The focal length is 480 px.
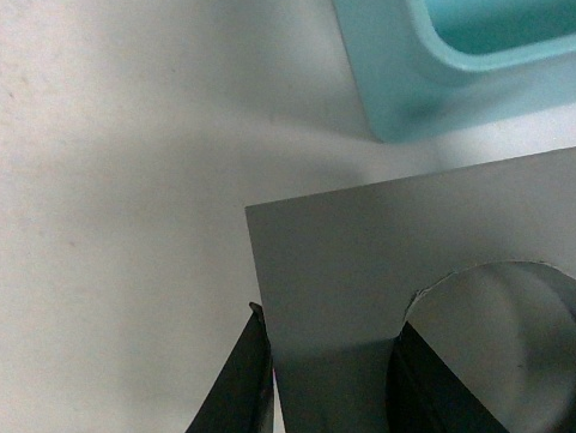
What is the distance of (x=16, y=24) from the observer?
8.56 inches

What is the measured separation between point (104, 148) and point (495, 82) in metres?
0.16

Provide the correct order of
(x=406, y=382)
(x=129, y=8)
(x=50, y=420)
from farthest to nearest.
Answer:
(x=129, y=8), (x=50, y=420), (x=406, y=382)

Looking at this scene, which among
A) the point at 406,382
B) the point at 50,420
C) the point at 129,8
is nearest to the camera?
the point at 406,382

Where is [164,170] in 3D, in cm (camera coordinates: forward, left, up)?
(21.1, 5.5, 2.0)

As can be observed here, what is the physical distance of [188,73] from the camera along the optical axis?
0.22 meters

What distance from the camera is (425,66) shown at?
0.395 ft

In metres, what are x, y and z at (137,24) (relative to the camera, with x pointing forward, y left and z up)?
(0.219, 0.070, 0.089)

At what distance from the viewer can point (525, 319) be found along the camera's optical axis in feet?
0.34

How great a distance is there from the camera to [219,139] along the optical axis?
0.21m

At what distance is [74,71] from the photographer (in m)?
0.21

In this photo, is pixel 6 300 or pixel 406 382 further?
pixel 6 300

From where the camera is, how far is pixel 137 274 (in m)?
0.20

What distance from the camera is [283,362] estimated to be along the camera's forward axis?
0.290ft

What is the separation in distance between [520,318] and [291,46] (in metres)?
0.16

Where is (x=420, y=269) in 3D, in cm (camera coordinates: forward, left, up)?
(9.0, -2.5, -1.0)

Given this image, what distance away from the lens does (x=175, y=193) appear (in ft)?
0.69

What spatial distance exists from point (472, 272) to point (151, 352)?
0.481 ft

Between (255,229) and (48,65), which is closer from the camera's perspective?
(255,229)

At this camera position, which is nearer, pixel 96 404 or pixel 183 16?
pixel 96 404

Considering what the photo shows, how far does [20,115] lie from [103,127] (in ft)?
0.13

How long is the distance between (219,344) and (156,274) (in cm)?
4.1

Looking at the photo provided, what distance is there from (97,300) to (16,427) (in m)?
0.06
